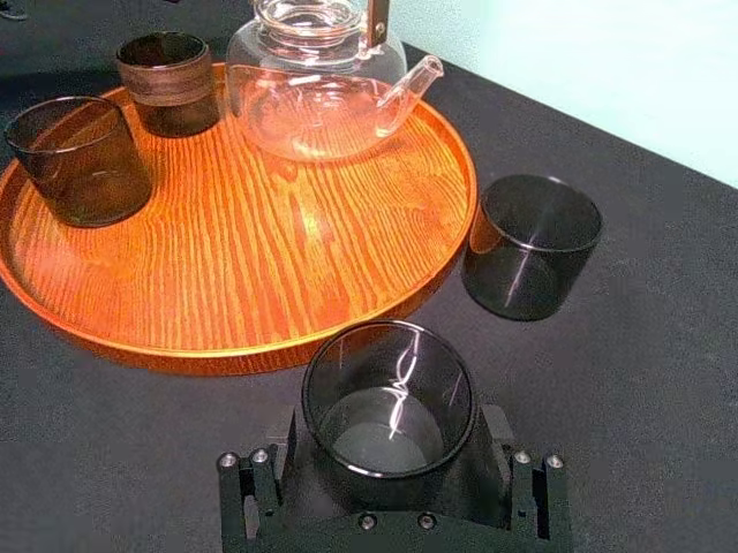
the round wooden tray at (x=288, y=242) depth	30.0 cm
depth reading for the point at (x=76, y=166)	26.4 cm
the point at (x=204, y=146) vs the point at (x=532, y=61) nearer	The point at (x=204, y=146)
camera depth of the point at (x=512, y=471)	14.8 cm
